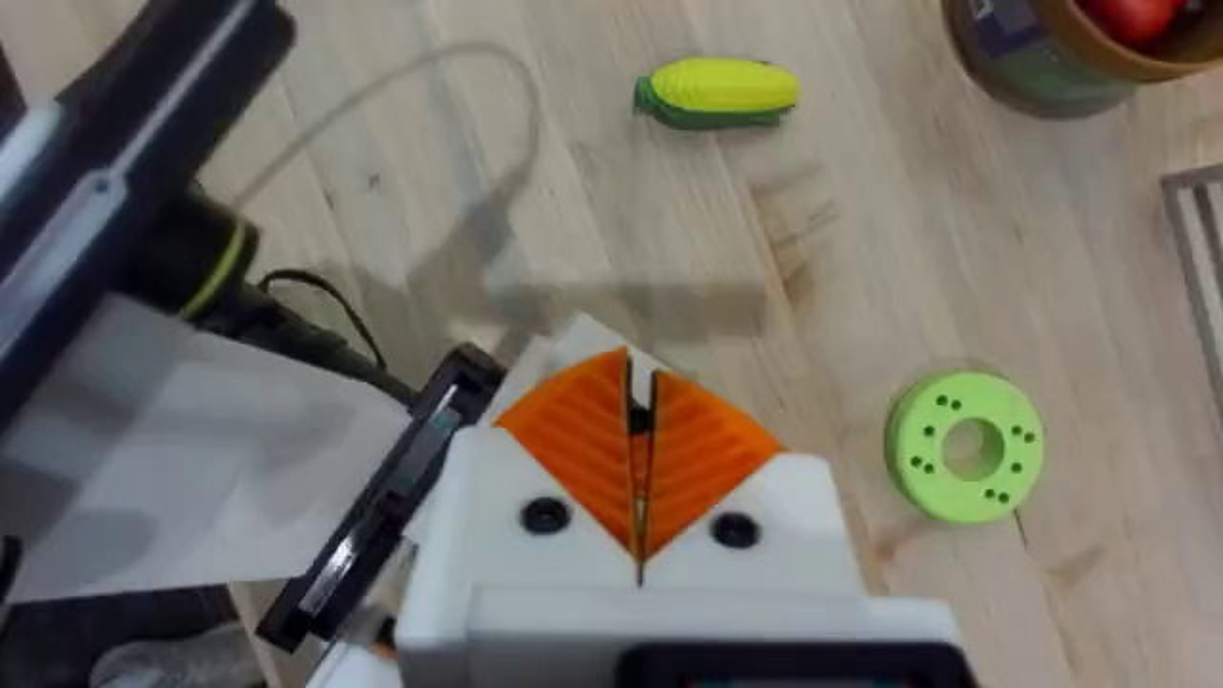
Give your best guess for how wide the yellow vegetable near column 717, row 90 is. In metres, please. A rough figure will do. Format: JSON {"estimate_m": 0.04}
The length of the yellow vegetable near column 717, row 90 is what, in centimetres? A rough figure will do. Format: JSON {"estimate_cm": 9}
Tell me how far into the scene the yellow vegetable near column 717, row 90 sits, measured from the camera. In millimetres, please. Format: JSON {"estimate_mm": 371}
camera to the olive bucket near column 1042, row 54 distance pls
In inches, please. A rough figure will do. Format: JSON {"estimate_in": 14}
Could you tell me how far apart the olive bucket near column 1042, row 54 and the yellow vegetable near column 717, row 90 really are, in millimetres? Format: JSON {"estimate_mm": 163}
